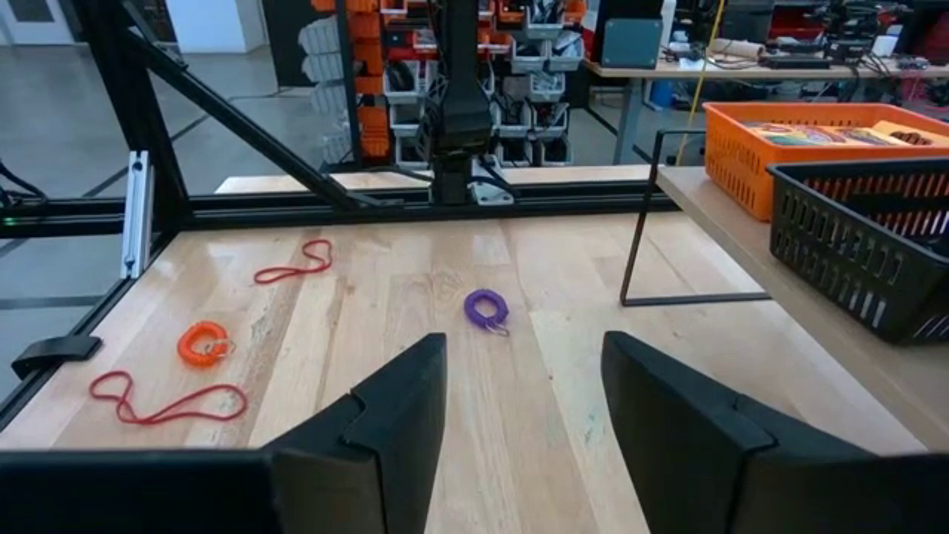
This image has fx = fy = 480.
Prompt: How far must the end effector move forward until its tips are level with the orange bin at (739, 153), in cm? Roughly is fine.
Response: 25

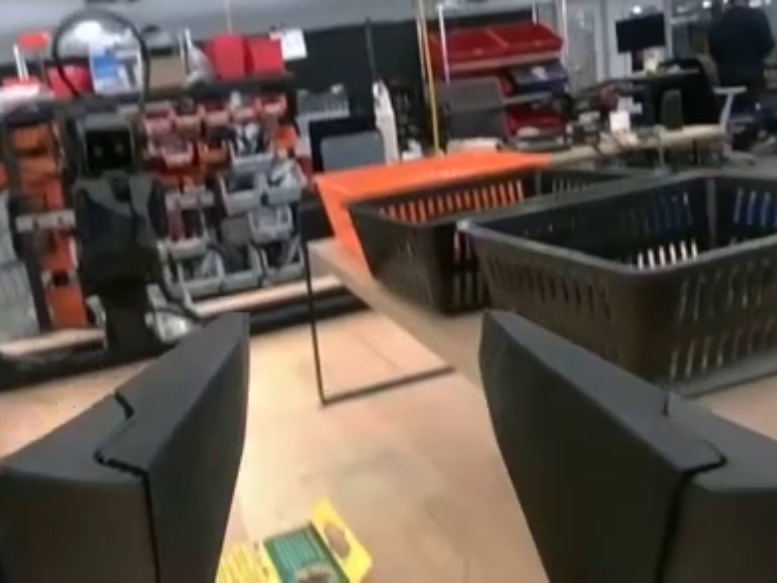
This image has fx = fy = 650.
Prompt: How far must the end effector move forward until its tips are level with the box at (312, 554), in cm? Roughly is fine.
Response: 19

